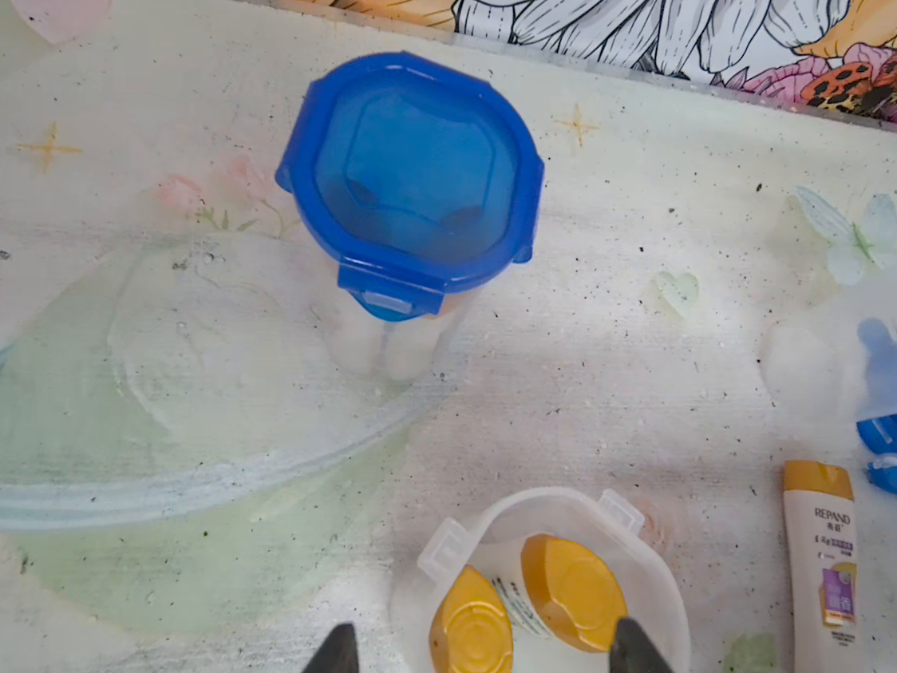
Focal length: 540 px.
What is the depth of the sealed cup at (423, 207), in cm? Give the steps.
Real size ≈ 8.2 cm
Opposite edges: (315, 240), (542, 171)
Size in pixels = sqrt((542 - 315)^2 + (240 - 171)^2) = 237 px
Depth = focal length * real size / size in pixels = 540 * 8.2 / 237 = 18.7 cm
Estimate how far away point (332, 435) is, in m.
0.29
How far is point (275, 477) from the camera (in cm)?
27.2
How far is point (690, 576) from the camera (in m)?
0.31
